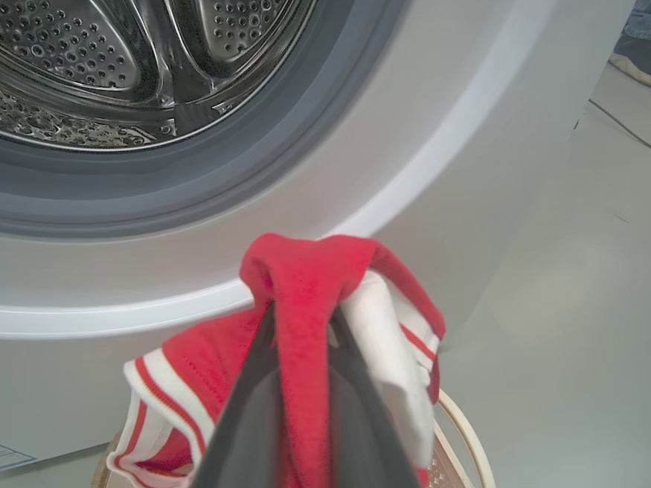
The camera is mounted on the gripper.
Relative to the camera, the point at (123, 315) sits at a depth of 23.1 cm.
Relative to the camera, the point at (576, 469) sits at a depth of 42.0 cm.
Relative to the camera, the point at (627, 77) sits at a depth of 105.8 cm.
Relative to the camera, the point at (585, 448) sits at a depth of 43.9 cm.
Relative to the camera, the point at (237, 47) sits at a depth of 45.0 cm.
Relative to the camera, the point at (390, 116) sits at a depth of 20.4 cm.
